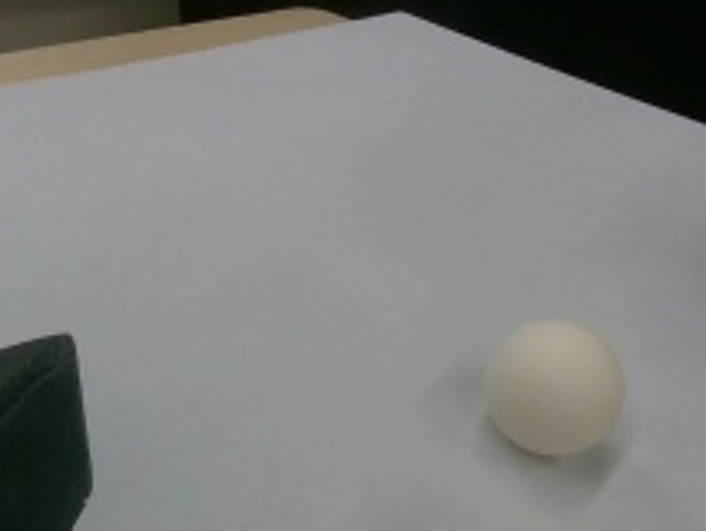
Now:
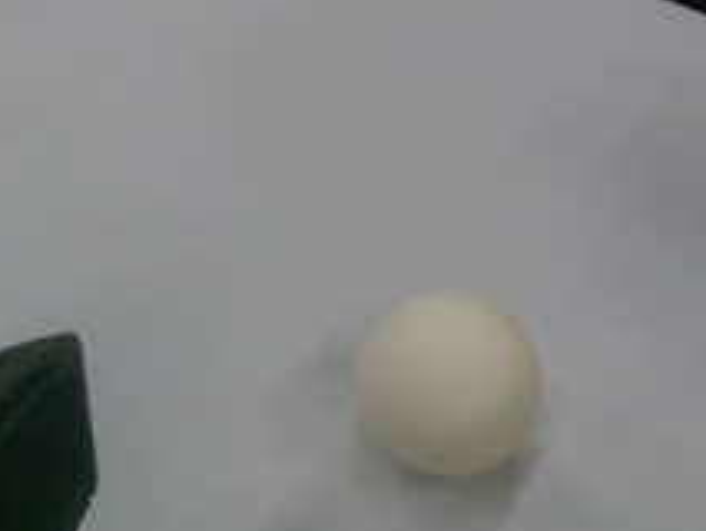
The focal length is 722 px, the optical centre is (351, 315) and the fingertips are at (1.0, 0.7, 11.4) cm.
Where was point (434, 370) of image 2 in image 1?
[547, 368]
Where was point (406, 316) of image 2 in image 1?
[523, 333]
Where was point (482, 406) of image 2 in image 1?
[582, 396]
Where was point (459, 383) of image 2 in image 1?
[565, 378]
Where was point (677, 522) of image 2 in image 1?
out of view
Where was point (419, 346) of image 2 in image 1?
[534, 354]
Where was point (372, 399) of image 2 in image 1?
[497, 395]
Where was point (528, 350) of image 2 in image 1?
[617, 366]
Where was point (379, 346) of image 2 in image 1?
[502, 355]
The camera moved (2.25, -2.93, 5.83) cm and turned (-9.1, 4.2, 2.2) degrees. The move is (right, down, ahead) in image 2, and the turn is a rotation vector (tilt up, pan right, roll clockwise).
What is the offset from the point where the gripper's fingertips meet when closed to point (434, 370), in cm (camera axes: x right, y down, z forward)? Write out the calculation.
Match in image 1: (547, 368)
Lens distortion: small
Corrected for the turn = (547, 368) rotated by (9.1, -4.2, -2.2) degrees = (491, 247)
Disparity in y = 247 - 370 = -123 px
Pixels from centre = 247 - 315 = -68 px
Depth = (focal length * move down - pixels from centre * move ahead) / disparity = (722 * (-2.93) - (-68) * 5.83) / (-123) = (-2115.46 - (-396.44)) / (-123) = -1719.02 / (-123) = 14.0 cm
Right of the camera = (x - centre x) * depth / focal length = (434 - 351) * 14.0 / 722 = 1.6 cm
Down from the camera = (y - centre y) * depth / focal length = (370 - 315) * 14.0 / 722 = 1.1 cm
Offset = (right, down, depth) - fingertips = (1.6, 1.1, 14.0) - (1.0, 0.7, 11.4) = (0.6, 0.4, 2.6) cm
Between the fingers? no
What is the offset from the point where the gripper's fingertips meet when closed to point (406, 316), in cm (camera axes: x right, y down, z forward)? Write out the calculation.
Match in image 1: (523, 333)
Lens distortion: small
Corrected for the turn = (523, 333) rotated by (9.1, -4.2, -2.2) degrees = (468, 213)
Disparity in y = 213 - 316 = -103 px
Pixels from centre = 213 - 315 = -102 px
Depth = (focal length * move down - pixels from centre * move ahead) / disparity = (722 * (-2.93) - (-102) * 5.83) / (-103) = (-2115.46 - (-594.66)) / (-103) = -1520.8 / (-103) = 14.8 cm
Right of the camera = (x - centre x) * depth / focal length = (406 - 351) * 14.8 / 722 = 1.1 cm
Down from the camera = (y - centre y) * depth / focal length = (316 - 315) * 14.8 / 722 = 0.0 cm
Offset = (right, down, depth) - fingertips = (1.1, 0.0, 14.8) - (1.0, 0.7, 11.4) = (0.1, -0.7, 3.4) cm
Between the fingers? no
